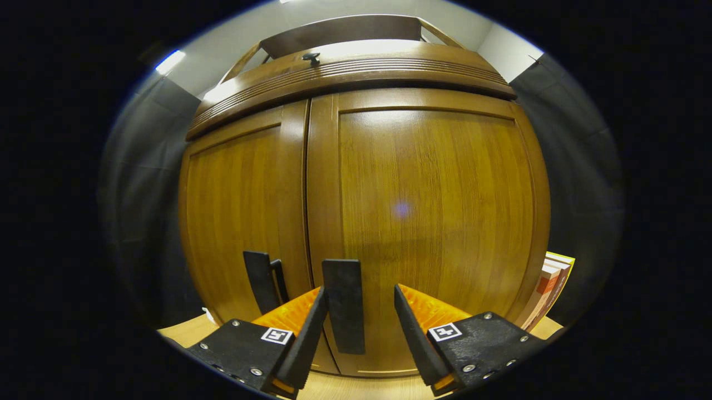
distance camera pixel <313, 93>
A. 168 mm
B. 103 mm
A
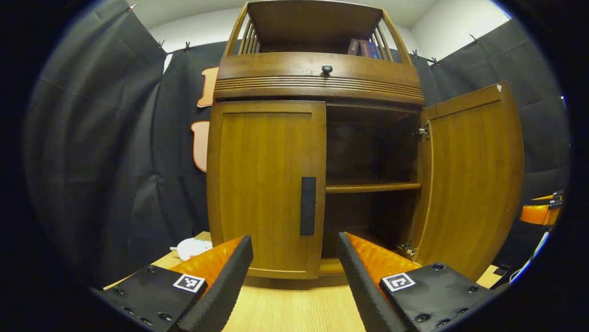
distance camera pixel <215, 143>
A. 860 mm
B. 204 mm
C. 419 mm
C
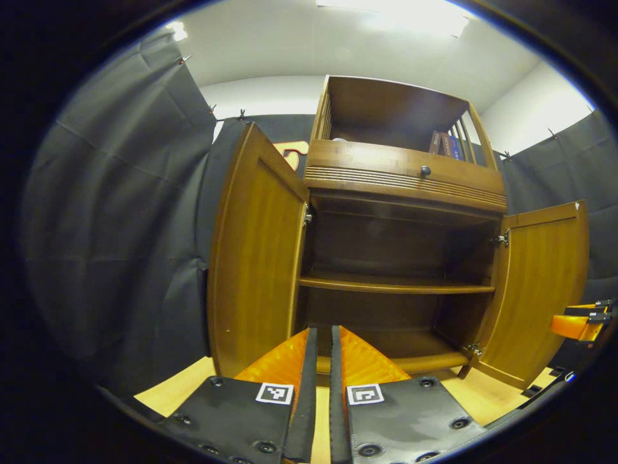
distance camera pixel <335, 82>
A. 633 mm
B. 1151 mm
A
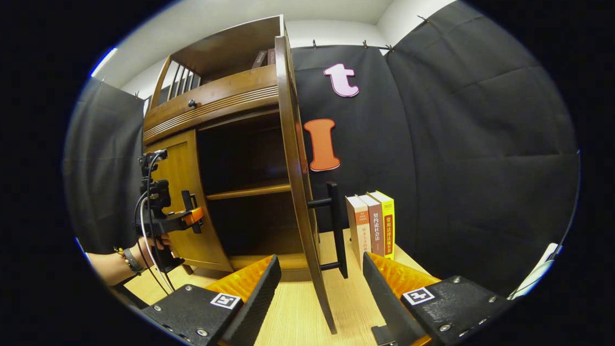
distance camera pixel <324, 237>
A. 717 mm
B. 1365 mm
A
